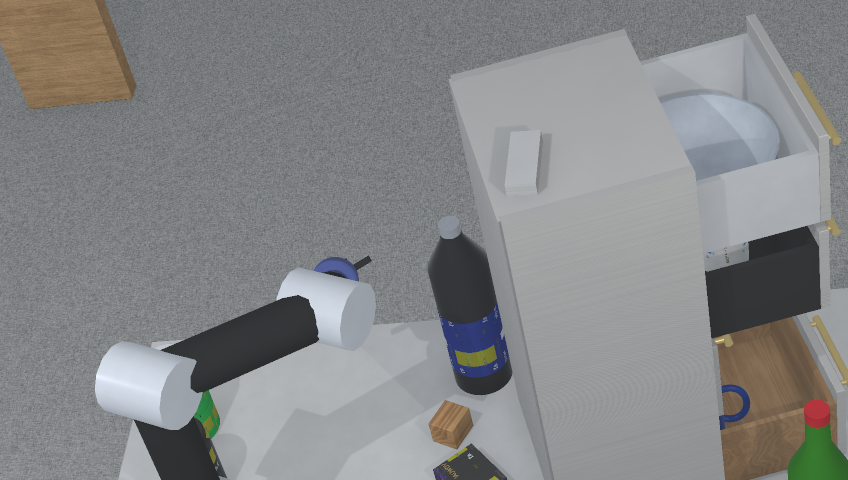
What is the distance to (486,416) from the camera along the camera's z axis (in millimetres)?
2476

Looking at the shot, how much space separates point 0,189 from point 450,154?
45.23 inches

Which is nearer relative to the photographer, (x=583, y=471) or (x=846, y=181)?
(x=583, y=471)

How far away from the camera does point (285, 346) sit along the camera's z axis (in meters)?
2.117

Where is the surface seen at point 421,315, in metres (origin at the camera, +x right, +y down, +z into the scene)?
(-0.005, 0.163, 3.651)

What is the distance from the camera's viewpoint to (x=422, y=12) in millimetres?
4460

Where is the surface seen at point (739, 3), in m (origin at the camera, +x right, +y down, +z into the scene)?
(0.791, -0.593, 4.240)

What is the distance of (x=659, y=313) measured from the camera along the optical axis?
6.615ft

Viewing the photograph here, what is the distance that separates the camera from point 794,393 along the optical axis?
2383mm

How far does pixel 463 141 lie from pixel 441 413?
1.620 feet

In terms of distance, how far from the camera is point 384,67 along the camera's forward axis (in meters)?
4.317

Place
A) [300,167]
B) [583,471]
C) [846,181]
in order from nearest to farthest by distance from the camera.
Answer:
[583,471], [846,181], [300,167]

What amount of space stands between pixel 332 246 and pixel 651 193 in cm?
203.0

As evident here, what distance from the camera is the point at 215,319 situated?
3759 millimetres

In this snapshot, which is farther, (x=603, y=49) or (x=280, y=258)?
(x=280, y=258)

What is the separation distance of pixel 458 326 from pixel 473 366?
0.085 metres

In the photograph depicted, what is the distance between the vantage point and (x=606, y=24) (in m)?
4.277

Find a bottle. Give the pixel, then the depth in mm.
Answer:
[468,311], 2386 mm
